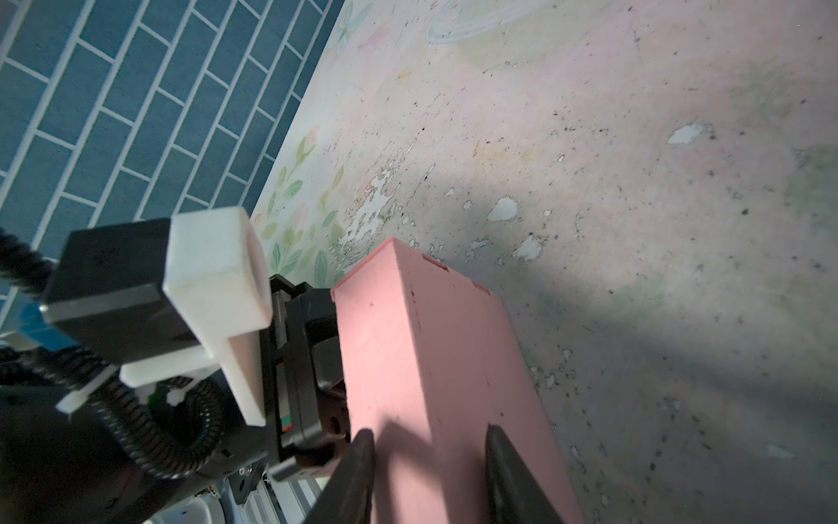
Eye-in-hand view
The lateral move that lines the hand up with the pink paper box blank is 0.004m right.
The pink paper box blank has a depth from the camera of 0.098m.
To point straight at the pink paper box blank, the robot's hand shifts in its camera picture up.
